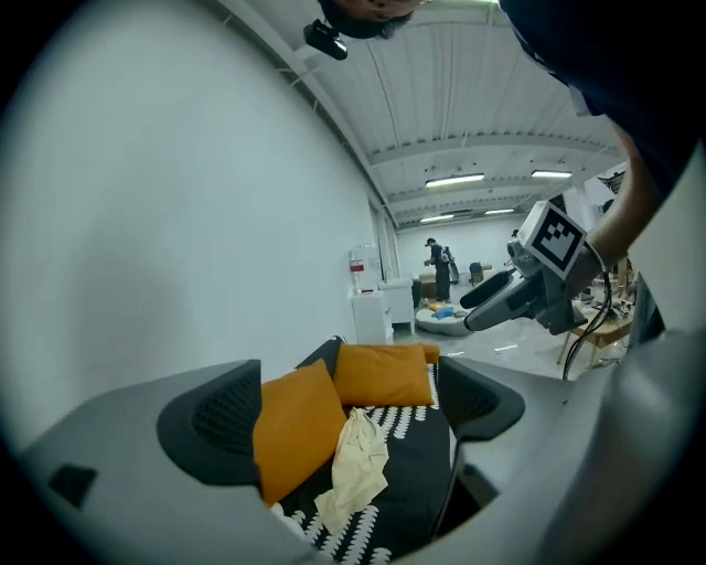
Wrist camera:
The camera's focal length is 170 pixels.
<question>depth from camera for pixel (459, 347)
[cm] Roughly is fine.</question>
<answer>Approximately 186 centimetres.</answer>
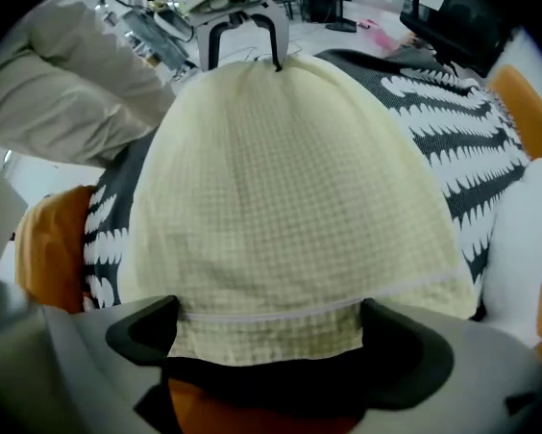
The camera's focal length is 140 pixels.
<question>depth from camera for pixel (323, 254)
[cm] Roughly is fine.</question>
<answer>Approximately 10 centimetres.</answer>
